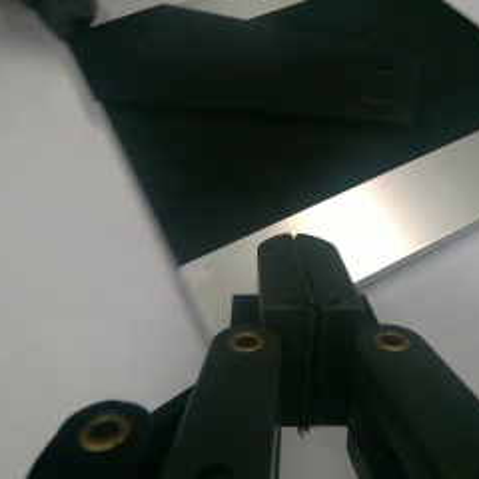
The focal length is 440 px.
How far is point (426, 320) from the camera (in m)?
0.122
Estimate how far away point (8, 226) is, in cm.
14.4
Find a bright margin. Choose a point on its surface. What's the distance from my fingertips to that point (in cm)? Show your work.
Where the fingertips would meet: pixel (291, 264), depth ≈ 11.2 cm
Bright margin: pixel (442, 180), depth ≈ 13.6 cm
Forward = object depth - fingertip depth = 13.6 - 11.2 = 2.4 cm
Right of the fingertips ≈ 4.9 cm
Down from the fingertips ≈ -2.5 cm
Distance = √(forward² + right² + down²) = √(2.4² + 4.9² + (-2.5)²) = 6.0 cm
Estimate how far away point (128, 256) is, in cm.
11.8
